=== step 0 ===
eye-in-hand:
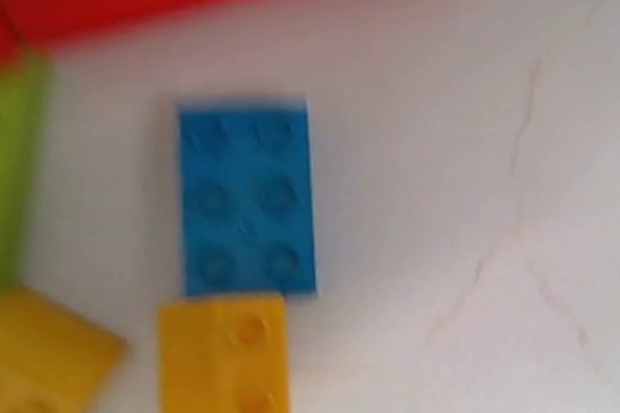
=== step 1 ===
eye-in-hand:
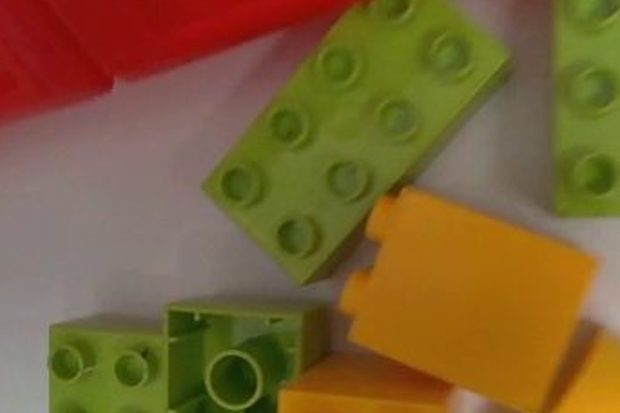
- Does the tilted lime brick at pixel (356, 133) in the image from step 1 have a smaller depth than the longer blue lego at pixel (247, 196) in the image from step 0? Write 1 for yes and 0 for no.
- 1
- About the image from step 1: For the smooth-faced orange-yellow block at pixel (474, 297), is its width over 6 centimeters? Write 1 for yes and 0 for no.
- 0
